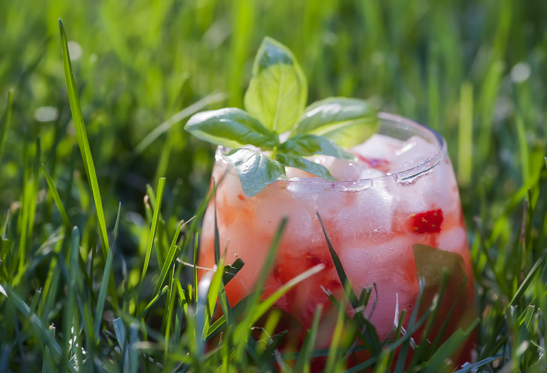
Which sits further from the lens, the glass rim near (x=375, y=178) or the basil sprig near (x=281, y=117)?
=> The basil sprig.
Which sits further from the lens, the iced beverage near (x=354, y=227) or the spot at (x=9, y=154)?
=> The spot at (x=9, y=154).
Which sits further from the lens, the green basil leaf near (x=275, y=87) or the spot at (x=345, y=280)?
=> The green basil leaf near (x=275, y=87).
